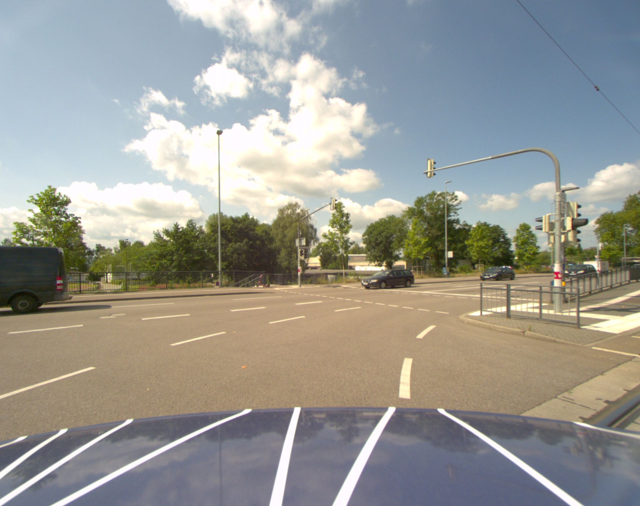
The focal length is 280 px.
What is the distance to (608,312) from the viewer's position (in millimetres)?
10101

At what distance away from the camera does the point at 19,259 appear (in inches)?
389

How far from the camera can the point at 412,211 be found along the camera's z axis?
56254 mm

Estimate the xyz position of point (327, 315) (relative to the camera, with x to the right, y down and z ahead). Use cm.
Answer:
(23, 224, 999)

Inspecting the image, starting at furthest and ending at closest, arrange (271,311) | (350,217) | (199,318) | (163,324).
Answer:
1. (350,217)
2. (271,311)
3. (199,318)
4. (163,324)

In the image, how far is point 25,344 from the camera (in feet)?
19.4

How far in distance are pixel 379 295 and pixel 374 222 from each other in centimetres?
5052

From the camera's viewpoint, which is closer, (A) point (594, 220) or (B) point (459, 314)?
(B) point (459, 314)

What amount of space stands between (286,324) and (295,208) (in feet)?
167

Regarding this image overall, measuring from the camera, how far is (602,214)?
241 ft

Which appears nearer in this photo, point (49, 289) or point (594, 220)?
point (49, 289)

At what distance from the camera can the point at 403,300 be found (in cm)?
1423

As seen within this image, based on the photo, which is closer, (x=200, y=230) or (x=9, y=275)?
(x=9, y=275)

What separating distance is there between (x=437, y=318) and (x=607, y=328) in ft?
12.8

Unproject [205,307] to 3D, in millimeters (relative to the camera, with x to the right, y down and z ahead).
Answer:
(-5214, 2478, 12169)

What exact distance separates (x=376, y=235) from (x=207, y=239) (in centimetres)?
3662

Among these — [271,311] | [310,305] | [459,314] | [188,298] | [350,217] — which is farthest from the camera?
[350,217]

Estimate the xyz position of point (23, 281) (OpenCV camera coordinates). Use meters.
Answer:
(-11.40, 1.07, 9.80)

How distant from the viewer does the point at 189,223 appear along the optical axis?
158 ft

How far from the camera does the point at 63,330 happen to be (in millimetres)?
7353

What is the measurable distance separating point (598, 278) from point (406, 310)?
10.9 meters

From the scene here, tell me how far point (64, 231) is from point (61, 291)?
10044 millimetres

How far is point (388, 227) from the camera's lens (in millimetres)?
63765
